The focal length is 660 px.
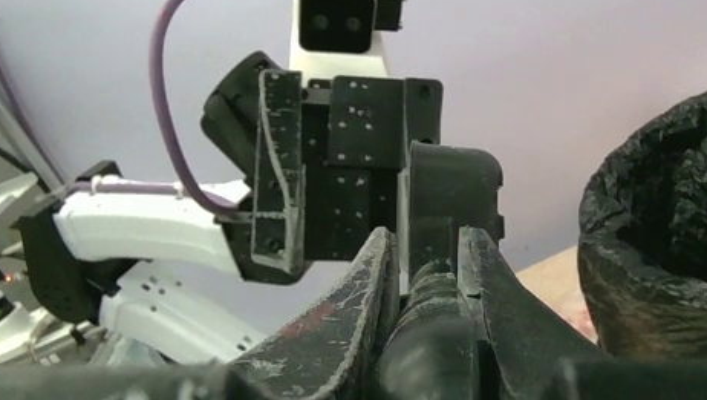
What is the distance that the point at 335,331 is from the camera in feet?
0.294

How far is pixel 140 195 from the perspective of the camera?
56.9 cm

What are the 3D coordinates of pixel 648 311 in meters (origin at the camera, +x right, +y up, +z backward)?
(0.155, -0.059, -0.334)

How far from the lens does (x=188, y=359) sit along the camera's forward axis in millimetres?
611

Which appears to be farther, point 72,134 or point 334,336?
point 72,134

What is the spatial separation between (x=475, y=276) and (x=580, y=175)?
2.742 feet

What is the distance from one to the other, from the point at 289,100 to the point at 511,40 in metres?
0.540

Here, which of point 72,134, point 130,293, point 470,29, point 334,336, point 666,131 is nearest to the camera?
point 334,336

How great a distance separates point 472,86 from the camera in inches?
33.04

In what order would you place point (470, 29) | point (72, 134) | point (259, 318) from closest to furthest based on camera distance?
point (470, 29)
point (72, 134)
point (259, 318)

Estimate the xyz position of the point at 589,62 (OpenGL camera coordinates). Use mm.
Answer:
(310, 180, -824)

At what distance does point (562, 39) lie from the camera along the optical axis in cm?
81.3

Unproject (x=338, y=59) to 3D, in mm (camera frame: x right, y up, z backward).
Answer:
(-8, 82, -385)

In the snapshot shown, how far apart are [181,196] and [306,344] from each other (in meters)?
0.481

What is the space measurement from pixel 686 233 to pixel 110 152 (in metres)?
0.694

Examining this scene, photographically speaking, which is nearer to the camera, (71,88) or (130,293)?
(130,293)

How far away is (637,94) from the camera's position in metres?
0.842

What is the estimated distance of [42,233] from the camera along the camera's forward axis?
601mm

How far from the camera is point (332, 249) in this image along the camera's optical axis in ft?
1.196

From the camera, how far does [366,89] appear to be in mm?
369

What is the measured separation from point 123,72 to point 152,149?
0.334 feet

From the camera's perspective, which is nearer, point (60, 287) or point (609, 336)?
point (609, 336)

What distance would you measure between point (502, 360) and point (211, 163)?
83.7 centimetres
